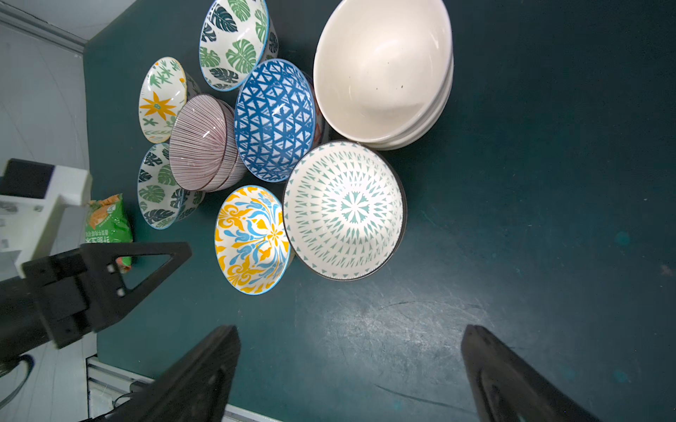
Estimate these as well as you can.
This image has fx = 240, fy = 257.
Determine whether the blue bowl at pixel (275,112) is positioned to the right of the gripper in the frame.
=> No
Determine whether the leaf bowl at pixel (238,37) is positioned to the right of the gripper in the frame.
=> No
Determine whether the top cream bowl at pixel (381,59) is positioned to the right of the gripper in the frame.
=> Yes
For the gripper to line up with the blue bowl at pixel (275,112), what vertical move in the gripper's frame is needed? Round it.
=> Up: 0.05 meters
If we only count the gripper's forward direction, how far is the leaf bowl at pixel (238,37) from the fingertips? Round it.
=> 0.35 meters
